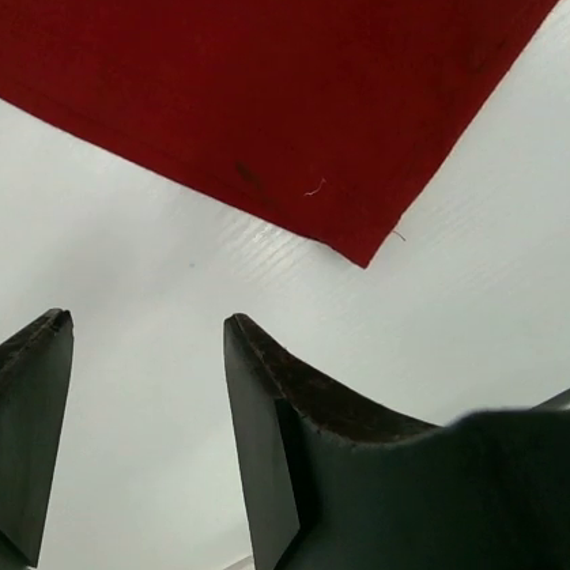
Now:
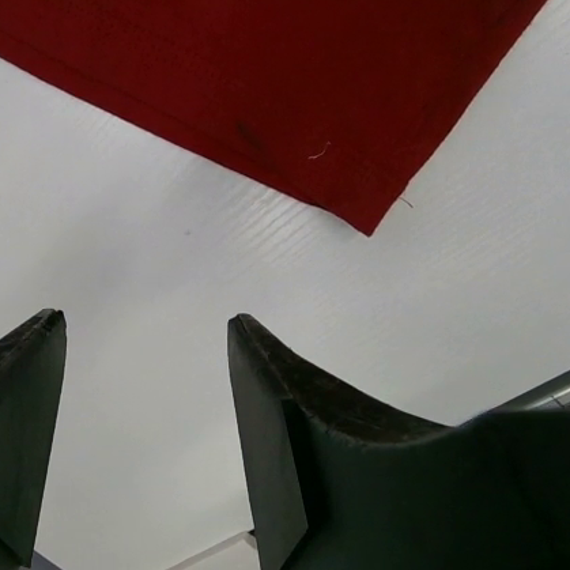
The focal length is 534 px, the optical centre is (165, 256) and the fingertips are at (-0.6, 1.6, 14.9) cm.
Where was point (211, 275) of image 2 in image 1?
[214, 304]
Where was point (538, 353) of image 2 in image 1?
[536, 374]
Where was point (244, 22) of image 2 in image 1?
[240, 69]
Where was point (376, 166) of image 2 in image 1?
[370, 202]
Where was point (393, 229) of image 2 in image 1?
[388, 261]
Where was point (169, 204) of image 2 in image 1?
[171, 237]
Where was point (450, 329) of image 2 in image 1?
[448, 354]
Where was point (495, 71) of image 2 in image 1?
[479, 112]
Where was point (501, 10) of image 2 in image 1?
[482, 56]
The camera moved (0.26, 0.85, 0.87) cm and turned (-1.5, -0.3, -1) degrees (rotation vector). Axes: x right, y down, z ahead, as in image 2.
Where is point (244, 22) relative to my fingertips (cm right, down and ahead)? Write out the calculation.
Match in image 1: (240, 69)
Lens distortion: small
With the camera's turn undone = (240, 69) rotated by (1.5, 0.3, 1) degrees = (247, 54)
Shift in y = 54 − 22 = 32 px
Pixels from centre = 54 − 256 = -202 px
Depth = (focal length × move down − pixels from centre × move ahead) ÷ shift = (534 × 0.85 − (-202) × 0.87) ÷ 32 = (453.9 − (-175.74)) ÷ 32 = 629.64 ÷ 32 = 19.7 cm
Right of the camera = (x − centre x) × depth ÷ focal length = (244 − 165) × 19.7 ÷ 534 = 2.9 cm
Down from the camera = (y − centre y) × depth ÷ focal length = (22 − 256) × 19.7 ÷ 534 = -8.6 cm
From the fingertips = (right, down, depth) − fingertips = (2.9, -8.6, 19.7) − (-0.6, 1.6, 14.9) = (3.5, -10.2, 4.8) cm
Between the fingers? no
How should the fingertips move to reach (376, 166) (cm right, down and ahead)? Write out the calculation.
Match in image 1: (370, 202)
Lens distortion: small
With the camera's turn undone = (370, 202) rotated by (1.5, 0.3, 1) degrees = (375, 191)
Shift in y = 191 − 166 = 25 px
Pixels from centre = 191 − 256 = -65 px
Depth = (focal length × move down − pixels from centre × move ahead) ÷ shift = (534 × 0.85 − (-65) × 0.87) ÷ 25 = (453.9 − (-56.55)) ÷ 25 = 510.45 ÷ 25 = 20.4 cm
Right of the camera = (x − centre x) × depth ÷ focal length = (376 − 165) × 20.4 ÷ 534 = 8.1 cm
Down from the camera = (y − centre y) × depth ÷ focal length = (166 − 256) × 20.4 ÷ 534 = -3.4 cm
From the fingertips = (right, down, depth) − fingertips = (8.1, -3.4, 20.4) − (-0.6, 1.6, 14.9) = (8.7, -5.0, 5.5) cm
Between the fingers? no
